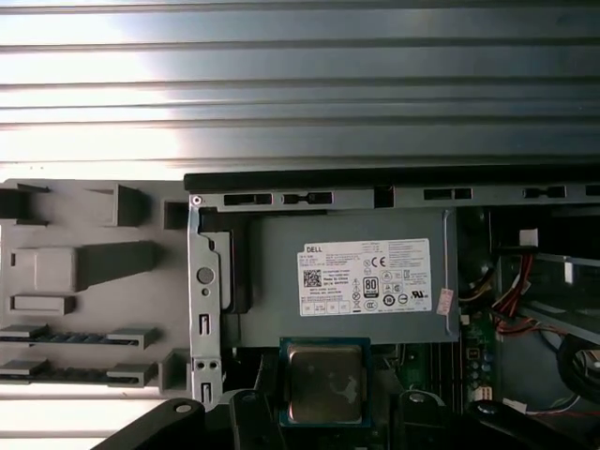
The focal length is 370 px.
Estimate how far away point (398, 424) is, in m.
0.10
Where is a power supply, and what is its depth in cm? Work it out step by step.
Position in the image: (351, 273)
Endpoints: (252, 279), (452, 274)
Size in pixels = √((452 - 252)² + (279 - 274)²) = 200 px
Physical size ≈ 11.7 cm
Depth = focal length × physical size / size in pixels = 370 × 11.7 / 200 = 21.6 cm
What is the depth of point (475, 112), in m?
0.37
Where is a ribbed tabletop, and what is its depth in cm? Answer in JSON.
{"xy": [300, 83], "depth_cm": 37.5}
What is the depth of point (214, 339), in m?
0.20
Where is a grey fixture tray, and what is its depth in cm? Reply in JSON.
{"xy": [94, 273], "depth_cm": 25.7}
